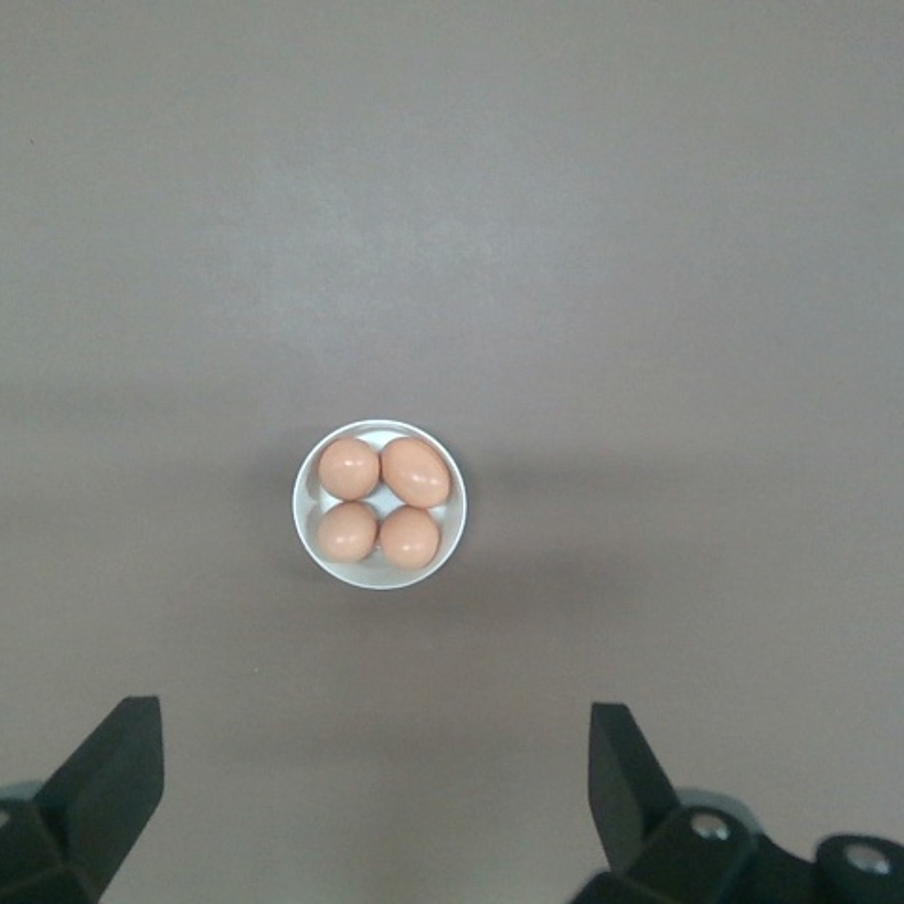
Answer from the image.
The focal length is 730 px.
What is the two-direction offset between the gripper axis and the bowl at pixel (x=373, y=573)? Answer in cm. left by 2.6 centimeters and down by 6.4 centimeters
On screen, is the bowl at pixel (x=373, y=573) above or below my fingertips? above
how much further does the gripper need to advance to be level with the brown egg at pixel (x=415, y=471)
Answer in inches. 13.4 inches
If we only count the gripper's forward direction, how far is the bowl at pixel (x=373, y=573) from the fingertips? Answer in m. 0.346 meters
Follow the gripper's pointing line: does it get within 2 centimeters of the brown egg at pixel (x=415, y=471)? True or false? true
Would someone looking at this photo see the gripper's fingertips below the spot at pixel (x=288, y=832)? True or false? false
